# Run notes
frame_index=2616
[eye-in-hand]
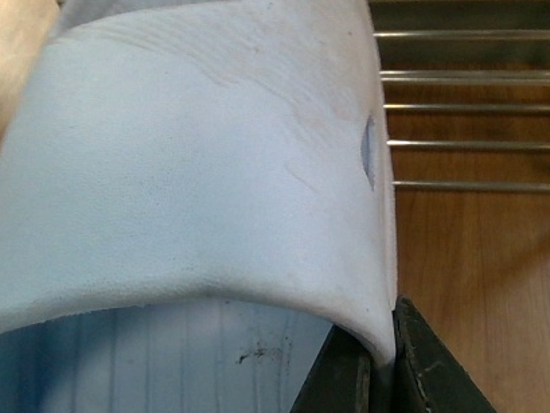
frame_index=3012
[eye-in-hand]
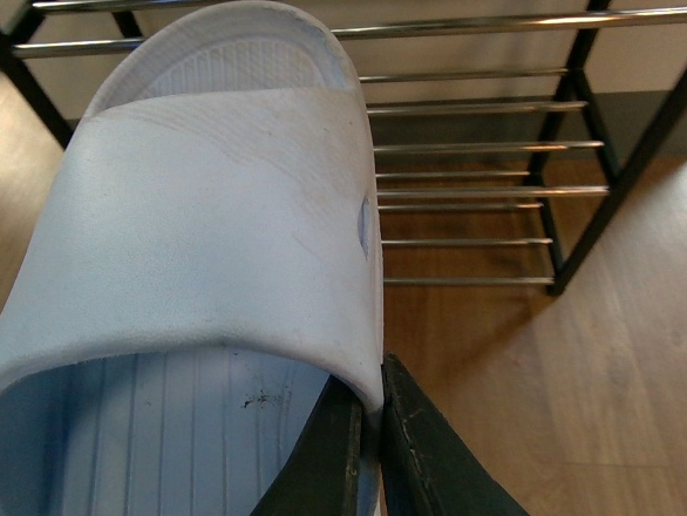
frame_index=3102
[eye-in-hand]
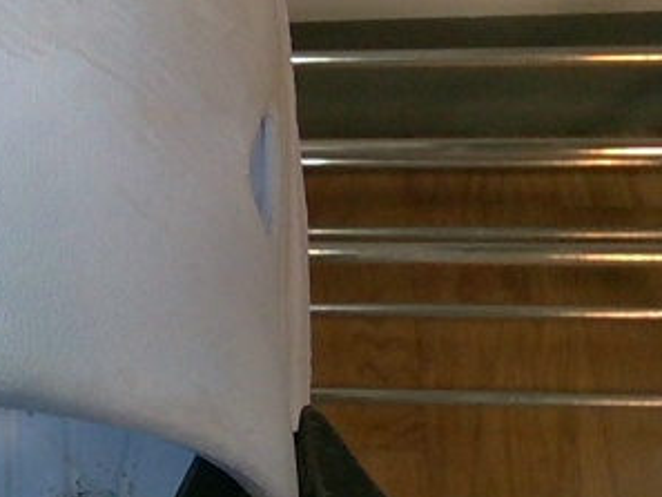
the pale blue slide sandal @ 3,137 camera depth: 8.3 cm
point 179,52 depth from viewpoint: 10.0 cm
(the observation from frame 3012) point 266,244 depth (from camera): 8.3 cm
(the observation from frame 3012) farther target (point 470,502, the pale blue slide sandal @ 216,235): the pale blue slide sandal @ 216,235
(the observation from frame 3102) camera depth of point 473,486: 55.9 cm
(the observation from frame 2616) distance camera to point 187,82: 9.7 cm
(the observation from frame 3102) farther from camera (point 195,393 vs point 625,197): point 625,197
